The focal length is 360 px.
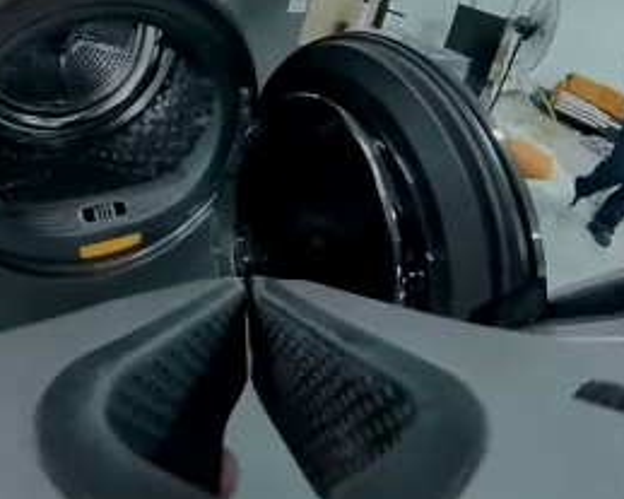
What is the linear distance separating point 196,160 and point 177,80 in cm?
16.8

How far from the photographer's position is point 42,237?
0.487 meters

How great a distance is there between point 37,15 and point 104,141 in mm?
265

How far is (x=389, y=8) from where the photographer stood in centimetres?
165.2

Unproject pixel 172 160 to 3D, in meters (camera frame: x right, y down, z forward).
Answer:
(-0.247, -0.147, 0.604)

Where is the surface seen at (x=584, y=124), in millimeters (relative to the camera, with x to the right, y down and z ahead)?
(3951, -1421, 4575)

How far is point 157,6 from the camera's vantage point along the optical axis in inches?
12.68

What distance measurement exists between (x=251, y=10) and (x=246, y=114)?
174mm

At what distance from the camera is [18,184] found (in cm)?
43.4

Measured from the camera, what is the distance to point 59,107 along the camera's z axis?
0.406m

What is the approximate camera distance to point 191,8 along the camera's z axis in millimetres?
354

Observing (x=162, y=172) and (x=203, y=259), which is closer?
(x=162, y=172)

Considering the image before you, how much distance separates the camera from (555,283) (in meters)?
1.950

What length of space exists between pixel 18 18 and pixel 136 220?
1.311 feet

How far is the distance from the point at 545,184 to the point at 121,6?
8.090 ft

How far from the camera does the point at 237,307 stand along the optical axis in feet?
0.379

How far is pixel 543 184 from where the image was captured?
6.956ft

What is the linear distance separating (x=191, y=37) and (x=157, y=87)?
12.2 cm

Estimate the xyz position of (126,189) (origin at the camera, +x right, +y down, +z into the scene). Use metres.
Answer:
(-0.318, -0.088, 0.579)
